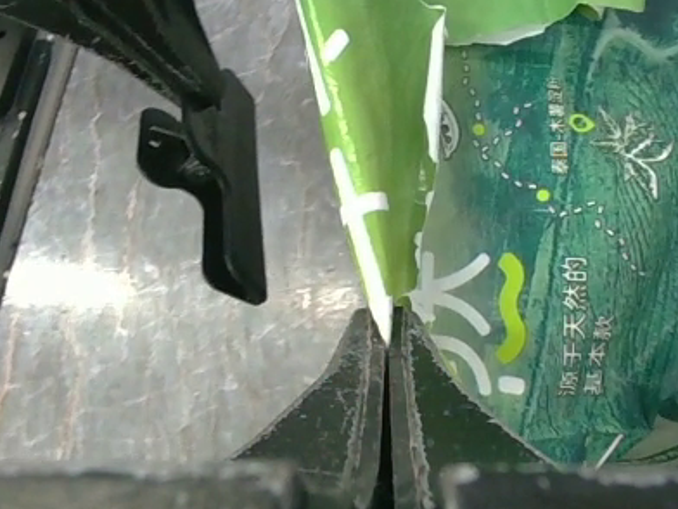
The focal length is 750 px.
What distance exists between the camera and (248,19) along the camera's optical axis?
1.289ft

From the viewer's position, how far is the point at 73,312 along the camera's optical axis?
0.373 metres

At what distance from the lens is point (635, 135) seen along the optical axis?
0.179 meters

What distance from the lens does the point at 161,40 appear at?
213 mm

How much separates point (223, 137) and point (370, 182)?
0.403 ft

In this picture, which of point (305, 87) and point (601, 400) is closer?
point (601, 400)

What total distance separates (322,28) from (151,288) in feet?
0.803

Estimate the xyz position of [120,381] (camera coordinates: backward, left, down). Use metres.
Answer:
(-0.351, 0.099, 0.058)

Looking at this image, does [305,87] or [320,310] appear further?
[305,87]

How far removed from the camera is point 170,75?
22.7 centimetres

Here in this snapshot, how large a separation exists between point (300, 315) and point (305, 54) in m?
0.134

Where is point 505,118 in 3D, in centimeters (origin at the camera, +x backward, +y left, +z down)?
(-17.1, -3.9, -3.2)

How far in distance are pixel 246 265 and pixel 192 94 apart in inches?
2.25

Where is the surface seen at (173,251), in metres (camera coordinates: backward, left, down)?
(-0.363, 0.078, -0.001)

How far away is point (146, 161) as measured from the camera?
236mm

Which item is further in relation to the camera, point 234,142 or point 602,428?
point 234,142

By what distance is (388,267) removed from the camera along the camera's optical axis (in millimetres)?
132

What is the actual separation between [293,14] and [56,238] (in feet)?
0.546

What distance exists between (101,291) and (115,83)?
118 millimetres

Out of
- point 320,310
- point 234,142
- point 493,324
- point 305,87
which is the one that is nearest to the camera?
point 493,324

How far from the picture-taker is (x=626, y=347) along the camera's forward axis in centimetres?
17.1

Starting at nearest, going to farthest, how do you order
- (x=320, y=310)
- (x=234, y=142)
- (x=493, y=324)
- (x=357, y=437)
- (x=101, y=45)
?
(x=357, y=437)
(x=493, y=324)
(x=101, y=45)
(x=234, y=142)
(x=320, y=310)

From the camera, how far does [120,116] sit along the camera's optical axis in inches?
15.87
